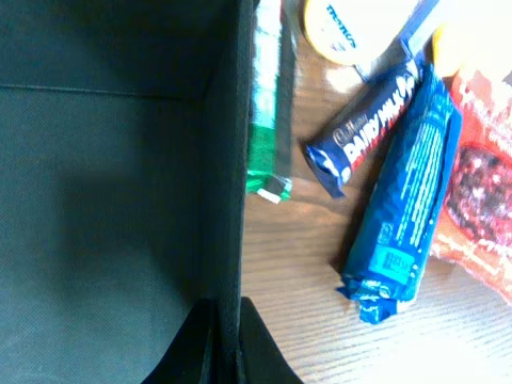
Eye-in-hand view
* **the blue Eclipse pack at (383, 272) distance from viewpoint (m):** 0.196
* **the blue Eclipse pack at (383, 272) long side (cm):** 16.1
